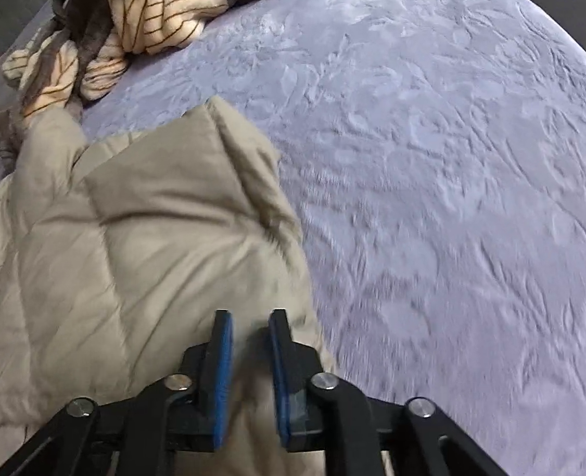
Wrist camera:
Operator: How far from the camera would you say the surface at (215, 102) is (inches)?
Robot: Approximately 6.9 in.
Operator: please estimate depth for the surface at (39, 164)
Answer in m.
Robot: The camera is 0.195 m from the surface at (39, 164).
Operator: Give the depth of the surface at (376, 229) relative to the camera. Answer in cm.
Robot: I'd estimate 18.1 cm.
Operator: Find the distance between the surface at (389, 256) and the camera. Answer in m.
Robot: Close to 0.172 m.
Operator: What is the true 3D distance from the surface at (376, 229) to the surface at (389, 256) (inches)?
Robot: Estimated: 0.7 in.
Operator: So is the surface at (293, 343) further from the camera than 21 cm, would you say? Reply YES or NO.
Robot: NO
